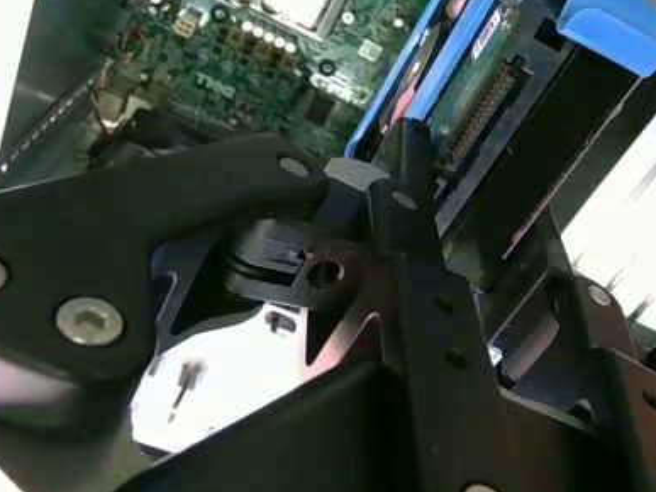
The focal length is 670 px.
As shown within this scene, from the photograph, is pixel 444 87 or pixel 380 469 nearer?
pixel 380 469

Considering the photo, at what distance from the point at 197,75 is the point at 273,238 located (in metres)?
0.376

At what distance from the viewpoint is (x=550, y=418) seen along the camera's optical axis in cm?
9.0

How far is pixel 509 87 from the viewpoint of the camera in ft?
0.424

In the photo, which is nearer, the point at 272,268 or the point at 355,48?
the point at 272,268

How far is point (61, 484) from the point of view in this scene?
0.222 ft

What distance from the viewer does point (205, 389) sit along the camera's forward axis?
0.649 m

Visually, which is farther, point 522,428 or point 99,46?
point 99,46

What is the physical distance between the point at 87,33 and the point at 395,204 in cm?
33.9

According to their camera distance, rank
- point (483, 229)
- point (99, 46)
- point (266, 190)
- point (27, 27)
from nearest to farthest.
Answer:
point (266, 190)
point (483, 229)
point (27, 27)
point (99, 46)

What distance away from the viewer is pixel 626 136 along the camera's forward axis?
287 mm

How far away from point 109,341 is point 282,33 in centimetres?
39.0

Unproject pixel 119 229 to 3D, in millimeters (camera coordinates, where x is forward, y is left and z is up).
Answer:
(84, 25, 2)

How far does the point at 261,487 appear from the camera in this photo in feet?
0.217

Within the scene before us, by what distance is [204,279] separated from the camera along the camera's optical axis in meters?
0.107

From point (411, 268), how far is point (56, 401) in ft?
0.160

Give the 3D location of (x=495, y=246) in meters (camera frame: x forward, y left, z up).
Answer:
(0.141, -0.036, 0.000)

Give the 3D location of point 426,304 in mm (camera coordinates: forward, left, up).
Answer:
(90, -13, -8)

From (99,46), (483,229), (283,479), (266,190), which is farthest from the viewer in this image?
(99,46)

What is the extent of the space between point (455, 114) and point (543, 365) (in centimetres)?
5.5

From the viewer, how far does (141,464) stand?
72mm

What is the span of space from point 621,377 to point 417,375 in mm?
37

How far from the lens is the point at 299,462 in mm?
70
